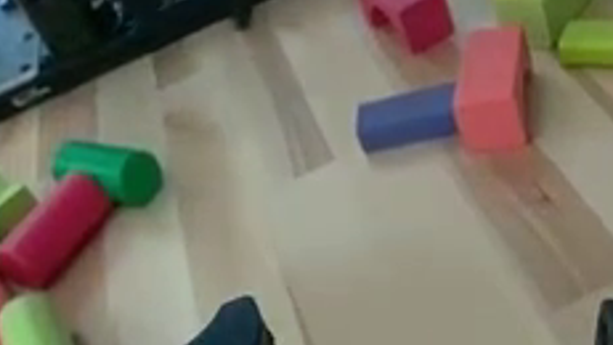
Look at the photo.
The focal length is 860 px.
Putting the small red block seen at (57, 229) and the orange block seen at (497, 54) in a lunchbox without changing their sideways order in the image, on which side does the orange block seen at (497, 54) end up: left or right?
Right.
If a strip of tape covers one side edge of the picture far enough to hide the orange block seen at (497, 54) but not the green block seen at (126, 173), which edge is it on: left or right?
Right.
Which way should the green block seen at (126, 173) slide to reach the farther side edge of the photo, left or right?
Right.
